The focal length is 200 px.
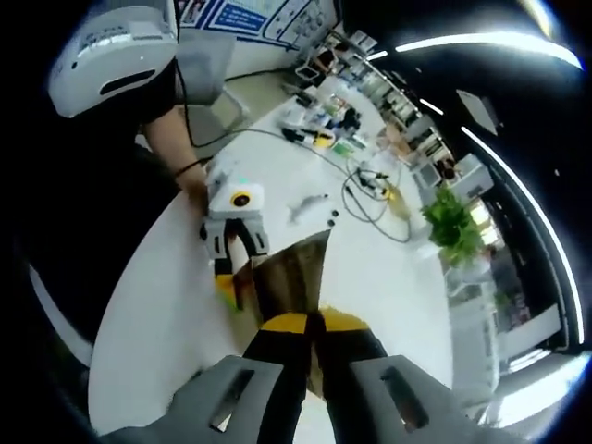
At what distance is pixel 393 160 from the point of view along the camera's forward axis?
1274 millimetres

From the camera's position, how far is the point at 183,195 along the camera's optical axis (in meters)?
0.317

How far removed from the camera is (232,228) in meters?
0.276

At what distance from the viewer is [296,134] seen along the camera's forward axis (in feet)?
2.065

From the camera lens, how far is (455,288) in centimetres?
202.6

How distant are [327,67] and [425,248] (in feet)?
11.216

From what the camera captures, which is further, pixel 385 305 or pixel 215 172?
pixel 385 305

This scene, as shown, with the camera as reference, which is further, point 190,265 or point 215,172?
point 190,265

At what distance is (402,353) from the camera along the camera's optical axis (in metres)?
0.440

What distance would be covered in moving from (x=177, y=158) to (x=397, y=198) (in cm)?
90.5

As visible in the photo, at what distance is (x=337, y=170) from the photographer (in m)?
0.730

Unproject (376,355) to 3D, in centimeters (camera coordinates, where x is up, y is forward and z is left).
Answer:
(-5.7, 6.6, -2.8)

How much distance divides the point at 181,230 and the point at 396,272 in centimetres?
64.0

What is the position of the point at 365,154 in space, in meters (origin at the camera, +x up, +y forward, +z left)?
(0.384, 1.032, -0.305)

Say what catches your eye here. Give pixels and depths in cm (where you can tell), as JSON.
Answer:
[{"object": "dark mask", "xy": [296, 268]}, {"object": "green plant", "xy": [453, 222], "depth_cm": 63.7}]

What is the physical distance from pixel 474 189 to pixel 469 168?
1.840 feet

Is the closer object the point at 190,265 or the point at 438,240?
the point at 190,265

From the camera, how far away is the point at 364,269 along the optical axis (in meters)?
0.528
